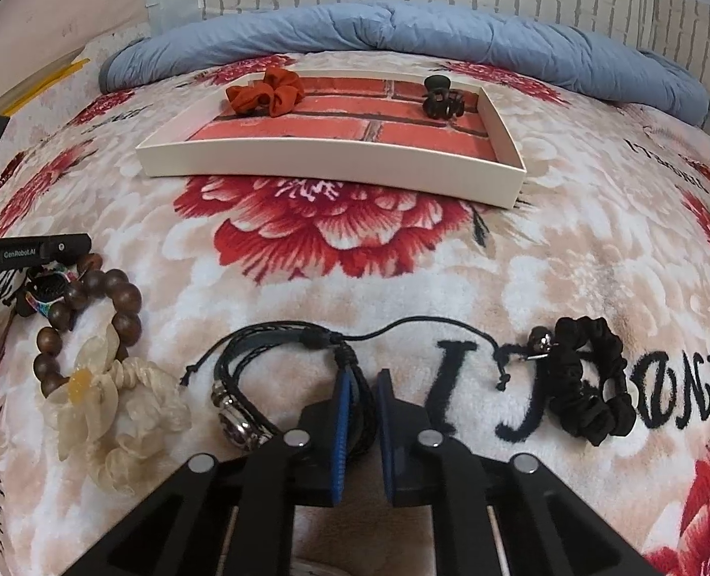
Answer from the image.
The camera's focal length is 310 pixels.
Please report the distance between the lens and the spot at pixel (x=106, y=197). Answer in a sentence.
In this image, the depth of the spot at pixel (x=106, y=197) is roughly 23.5 centimetres.
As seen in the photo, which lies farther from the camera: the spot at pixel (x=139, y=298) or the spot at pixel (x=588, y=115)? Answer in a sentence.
From the camera's viewpoint, the farther of the spot at pixel (x=139, y=298) and the spot at pixel (x=588, y=115) is the spot at pixel (x=588, y=115).
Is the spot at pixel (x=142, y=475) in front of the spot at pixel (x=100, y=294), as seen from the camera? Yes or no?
Yes.
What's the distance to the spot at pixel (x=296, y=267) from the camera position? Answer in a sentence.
The spot at pixel (x=296, y=267) appears at a camera distance of 17.1 centimetres.
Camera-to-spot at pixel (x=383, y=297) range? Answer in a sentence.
From the lens, the spot at pixel (x=383, y=297) is about 15.8 centimetres away.
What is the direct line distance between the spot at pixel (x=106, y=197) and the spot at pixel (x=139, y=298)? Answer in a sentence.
The spot at pixel (x=106, y=197) and the spot at pixel (x=139, y=298) are 18.4 centimetres apart.
